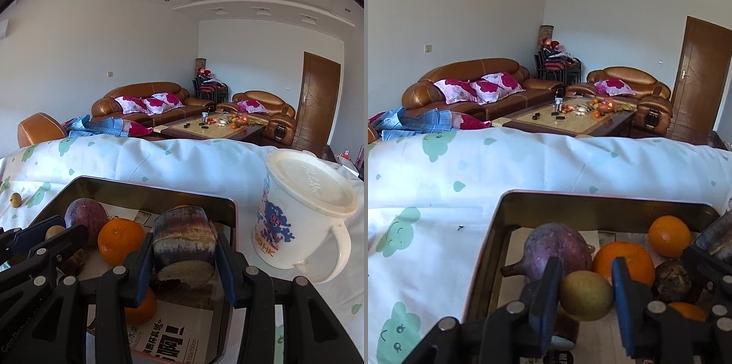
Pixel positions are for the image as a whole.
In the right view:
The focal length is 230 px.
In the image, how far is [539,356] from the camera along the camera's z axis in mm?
60

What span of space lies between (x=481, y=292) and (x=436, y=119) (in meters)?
1.441

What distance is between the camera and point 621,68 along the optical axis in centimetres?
336.9

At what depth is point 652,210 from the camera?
194 mm

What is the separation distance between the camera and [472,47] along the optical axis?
2.702 metres

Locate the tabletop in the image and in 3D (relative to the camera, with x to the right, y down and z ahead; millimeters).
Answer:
(442,189), at (-119, 6, 235)

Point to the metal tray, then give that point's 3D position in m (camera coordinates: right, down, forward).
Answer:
[593, 199], at (0.036, 0.015, 0.190)

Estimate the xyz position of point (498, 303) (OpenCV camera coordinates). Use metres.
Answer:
(-0.041, 0.087, 0.149)

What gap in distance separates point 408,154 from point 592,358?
278 millimetres

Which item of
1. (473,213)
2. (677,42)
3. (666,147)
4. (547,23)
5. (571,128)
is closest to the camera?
(473,213)

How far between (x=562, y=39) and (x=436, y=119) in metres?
3.556

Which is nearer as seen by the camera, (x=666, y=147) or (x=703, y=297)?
(x=703, y=297)

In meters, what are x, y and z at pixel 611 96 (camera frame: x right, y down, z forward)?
(0.830, -1.219, 3.005)

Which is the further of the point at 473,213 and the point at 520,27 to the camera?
the point at 520,27

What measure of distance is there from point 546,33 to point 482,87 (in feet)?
8.021

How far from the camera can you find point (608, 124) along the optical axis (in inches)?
64.14

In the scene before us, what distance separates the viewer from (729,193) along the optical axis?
0.626 ft

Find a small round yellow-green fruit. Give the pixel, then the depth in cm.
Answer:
(586, 295), 9.3 cm

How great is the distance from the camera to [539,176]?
0.786ft

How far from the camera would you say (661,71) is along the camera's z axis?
336.0 cm
